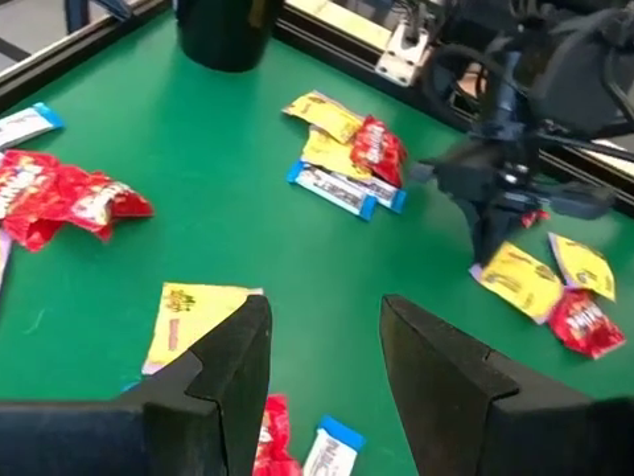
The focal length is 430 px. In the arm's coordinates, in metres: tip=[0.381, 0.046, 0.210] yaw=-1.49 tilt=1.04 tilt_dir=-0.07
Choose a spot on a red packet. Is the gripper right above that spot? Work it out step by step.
Red packet: pixel (589, 335)
Going straight down, the gripper lands at: (224, 474)
Offset right in the picture ≈ 0.347 m
Offset up in the picture ≈ 0.136 m
Picture right, in the arm's axes = (cos(yaw), sin(yaw)) = (cos(-1.49), sin(-1.49)) = (0.081, -0.997)
Picture up, in the arm's axes = (-sin(yaw), cos(yaw)) = (0.997, 0.081)
Move = offset right × picture right + offset up × picture up = 0.347 × (0.081, -0.997) + 0.136 × (0.997, 0.081) = (0.164, -0.335) m
Target = tip + move = (0.381, 0.046) + (0.164, -0.335) = (0.545, -0.289) m
Length of the move = √(0.164² + (-0.335)²) = 0.373 m
Lined up (within 0.02 m)? 0.373 ≥ 0.02, so no
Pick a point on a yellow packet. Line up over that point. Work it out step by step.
Yellow packet: pixel (517, 277)
Going straight down, the gripper lands at: (224, 474)
Offset right in the picture ≈ 0.281 m
Offset up in the picture ≈ 0.193 m
Picture right, in the arm's axes = (cos(yaw), sin(yaw)) = (cos(-1.49), sin(-1.49)) = (0.081, -0.997)
Picture up, in the arm's axes = (-sin(yaw), cos(yaw)) = (0.997, 0.081)
Move = offset right × picture right + offset up × picture up = 0.281 × (0.081, -0.997) + 0.193 × (0.997, 0.081) = (0.215, -0.265) m
Target = tip + move = (0.381, 0.046) + (0.215, -0.265) = (0.596, -0.219) m
Length of the move = √(0.215² + (-0.265)²) = 0.341 m
Lined up before moving (within 0.02 m)? 0.341 ≥ 0.02, so no
